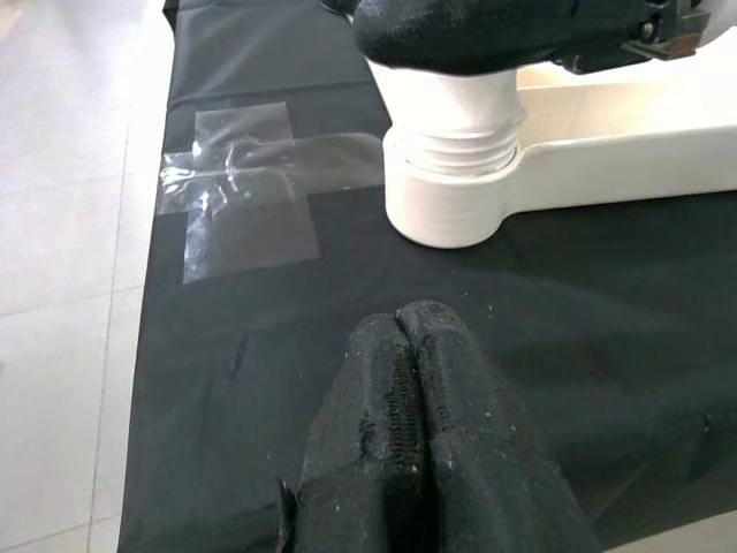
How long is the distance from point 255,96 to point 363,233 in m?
0.15

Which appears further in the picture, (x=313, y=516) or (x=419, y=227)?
(x=419, y=227)

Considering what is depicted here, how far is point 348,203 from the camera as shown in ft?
0.74

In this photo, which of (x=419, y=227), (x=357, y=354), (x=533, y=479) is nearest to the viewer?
(x=533, y=479)

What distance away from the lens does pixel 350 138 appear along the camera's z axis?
0.27m

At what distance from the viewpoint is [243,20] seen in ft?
1.29

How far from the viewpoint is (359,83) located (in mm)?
315

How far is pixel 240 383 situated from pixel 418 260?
8.7 cm

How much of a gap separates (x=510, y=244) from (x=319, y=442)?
15.9cm

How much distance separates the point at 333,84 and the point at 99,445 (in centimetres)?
94.9

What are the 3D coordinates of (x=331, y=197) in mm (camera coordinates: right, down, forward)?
(-20, -38, 230)

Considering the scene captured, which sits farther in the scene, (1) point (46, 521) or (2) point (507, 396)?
(1) point (46, 521)

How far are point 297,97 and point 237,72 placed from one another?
0.187 ft

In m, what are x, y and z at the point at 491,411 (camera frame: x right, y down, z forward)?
(0.016, 0.018, 0.063)

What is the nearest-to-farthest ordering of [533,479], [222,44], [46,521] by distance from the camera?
[533,479] → [222,44] → [46,521]

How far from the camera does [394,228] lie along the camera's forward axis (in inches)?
8.36

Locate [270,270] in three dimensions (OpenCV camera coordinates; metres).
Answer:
(-0.042, -0.002, 0.195)

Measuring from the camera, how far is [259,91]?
0.30m

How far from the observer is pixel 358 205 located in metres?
0.23

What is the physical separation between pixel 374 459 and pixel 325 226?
0.17m

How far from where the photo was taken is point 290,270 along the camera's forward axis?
0.20 meters

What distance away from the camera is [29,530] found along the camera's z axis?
81.8 centimetres

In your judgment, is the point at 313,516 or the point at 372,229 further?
the point at 372,229
